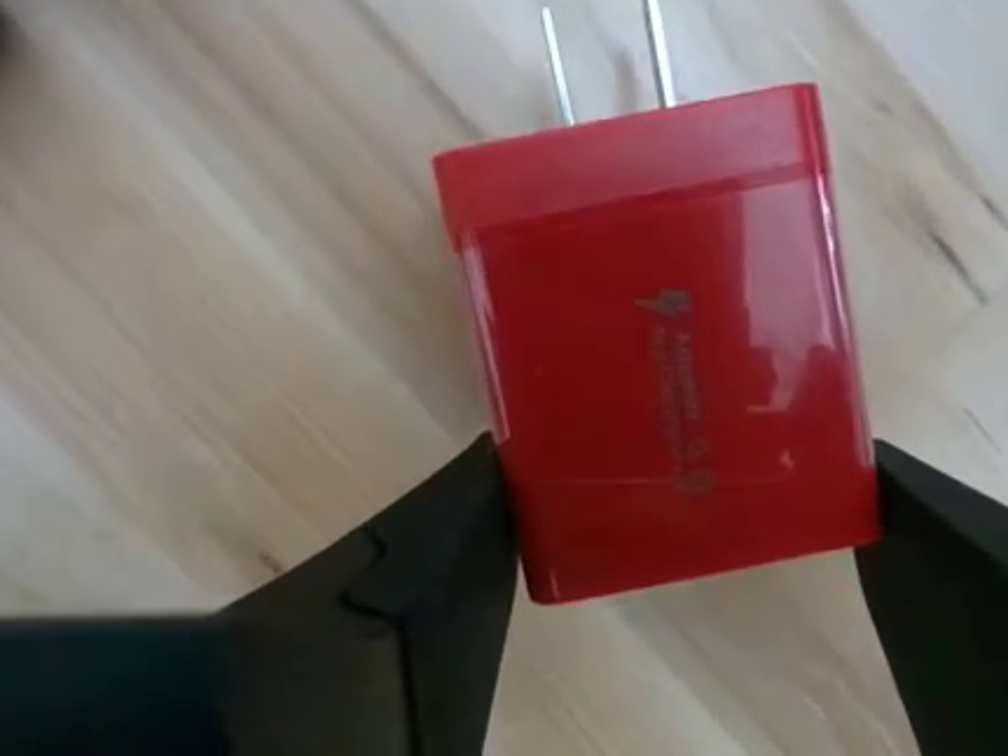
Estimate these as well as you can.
I'm about to grab the red plug block. How wide is it?
Answer: 4.2 centimetres
